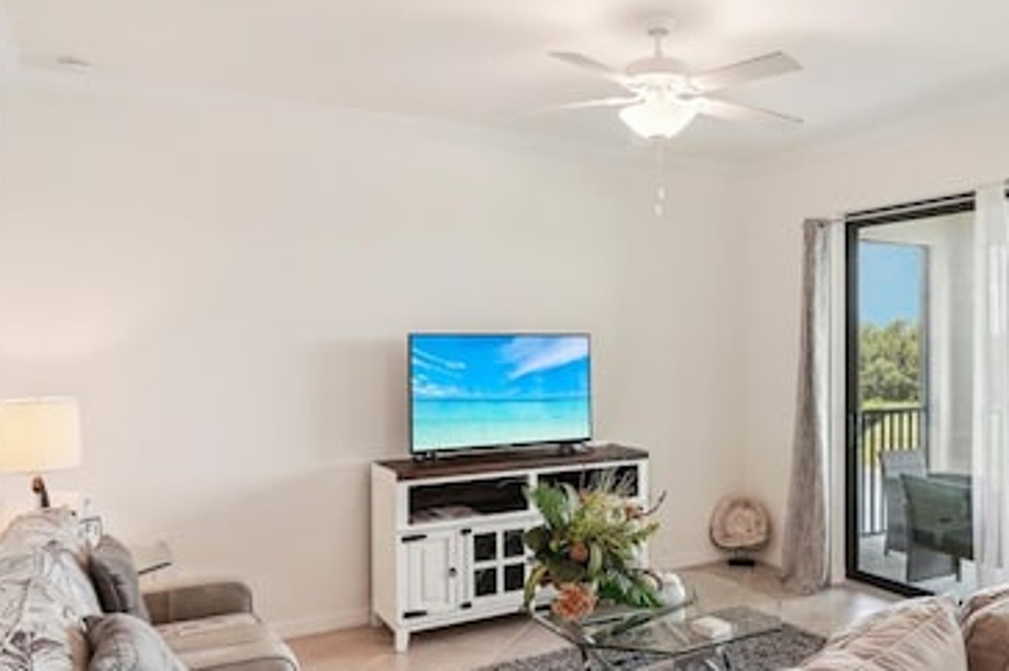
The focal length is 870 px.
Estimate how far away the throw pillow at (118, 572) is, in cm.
256.8
